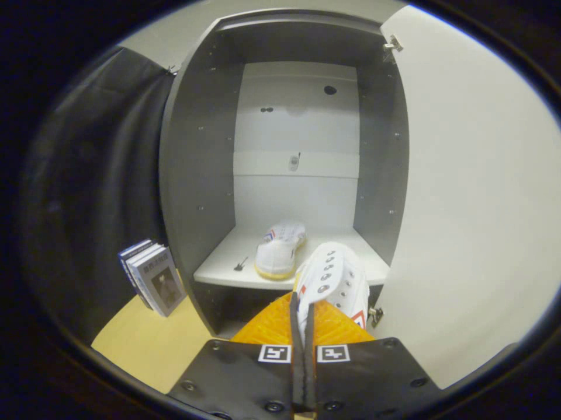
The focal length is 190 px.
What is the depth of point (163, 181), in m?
0.196
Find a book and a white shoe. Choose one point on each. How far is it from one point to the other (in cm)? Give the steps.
Book: at (155, 273), depth: about 42.6 cm
White shoe: at (274, 260), depth: about 26.8 cm
Difference across the image: about 42.6 cm
Depth difference = 42.6 - 26.8 = 15.8 cm
Distance = sqrt(difference across the image^2 + depth difference^2) = sqrt(42.6^2 + 15.8^2) = 45.4 cm
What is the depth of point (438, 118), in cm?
15.8
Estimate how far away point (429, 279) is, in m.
0.190
